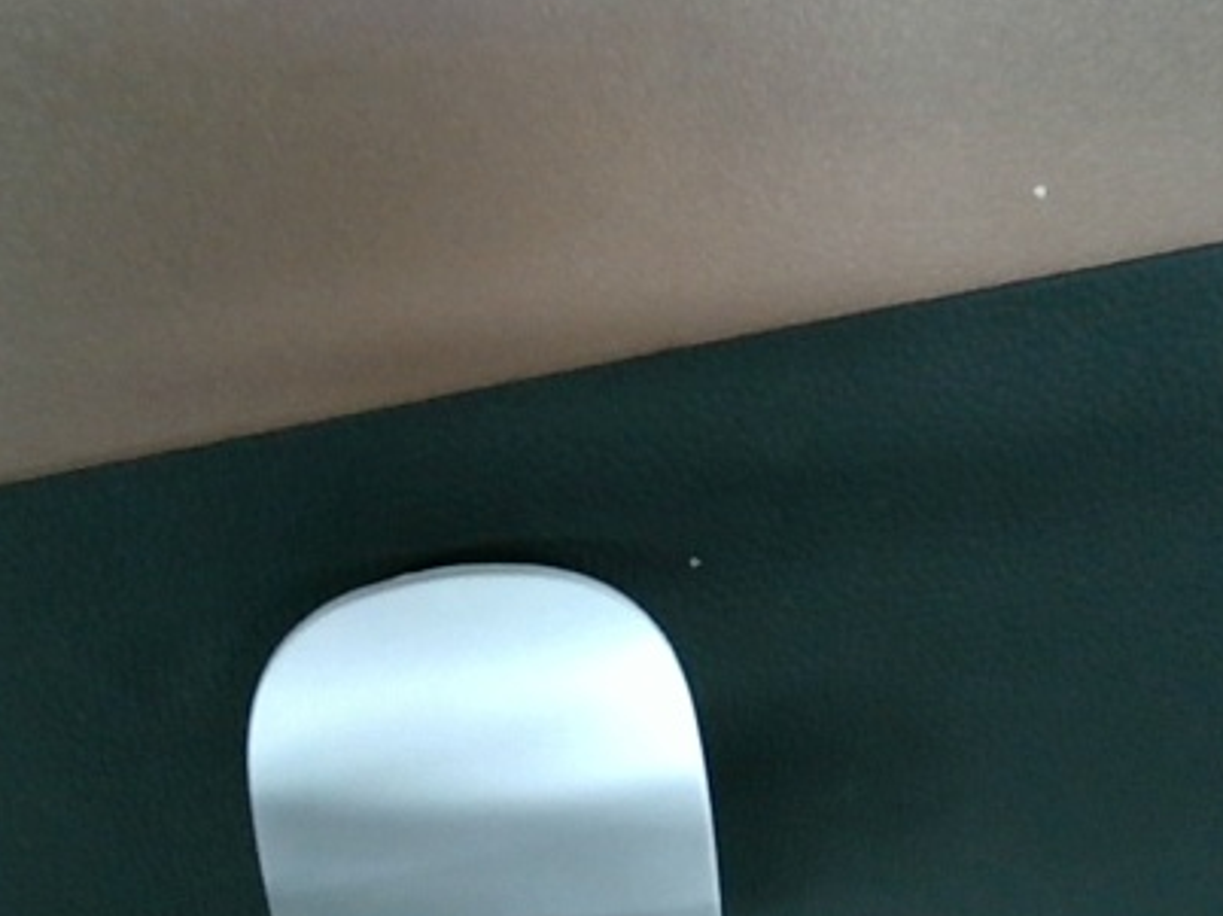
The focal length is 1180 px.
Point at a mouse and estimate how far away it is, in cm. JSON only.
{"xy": [476, 771], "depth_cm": 14.7}
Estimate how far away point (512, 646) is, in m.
0.145
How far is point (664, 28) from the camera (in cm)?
12.9
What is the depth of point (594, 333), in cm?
14.3
